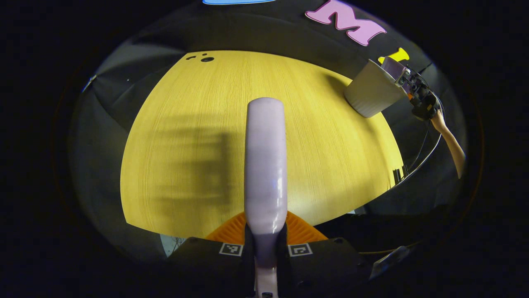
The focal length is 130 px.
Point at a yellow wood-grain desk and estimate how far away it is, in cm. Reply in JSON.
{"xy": [194, 124], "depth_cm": 25.7}
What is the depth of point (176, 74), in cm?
29.8
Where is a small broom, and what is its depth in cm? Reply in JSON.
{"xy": [265, 161], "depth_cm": 11.2}
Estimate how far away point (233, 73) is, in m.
0.341
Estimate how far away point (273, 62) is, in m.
0.417
